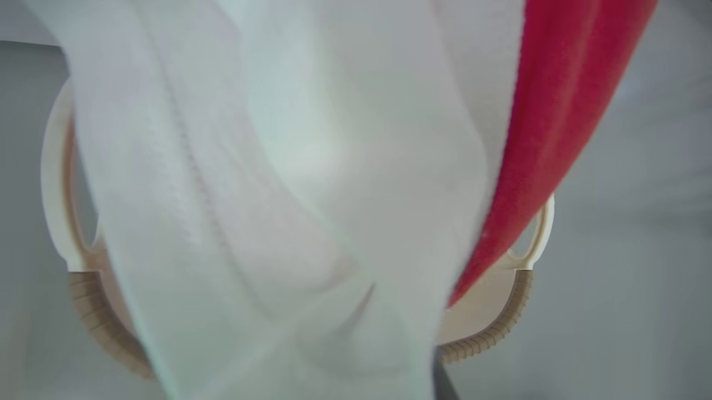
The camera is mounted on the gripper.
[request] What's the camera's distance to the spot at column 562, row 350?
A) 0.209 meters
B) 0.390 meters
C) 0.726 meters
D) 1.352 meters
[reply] B) 0.390 meters
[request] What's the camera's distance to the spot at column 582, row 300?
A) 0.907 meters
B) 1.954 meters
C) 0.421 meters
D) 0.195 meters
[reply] C) 0.421 meters
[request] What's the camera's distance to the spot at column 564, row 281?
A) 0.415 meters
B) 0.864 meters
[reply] A) 0.415 meters
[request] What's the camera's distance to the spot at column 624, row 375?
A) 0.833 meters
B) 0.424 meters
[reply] B) 0.424 meters
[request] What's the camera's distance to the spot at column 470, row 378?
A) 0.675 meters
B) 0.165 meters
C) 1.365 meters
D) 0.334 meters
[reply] D) 0.334 meters
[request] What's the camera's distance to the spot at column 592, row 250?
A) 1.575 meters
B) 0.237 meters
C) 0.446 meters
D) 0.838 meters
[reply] C) 0.446 meters
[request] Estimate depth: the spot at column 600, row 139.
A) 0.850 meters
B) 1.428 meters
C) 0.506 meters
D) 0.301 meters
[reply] C) 0.506 meters
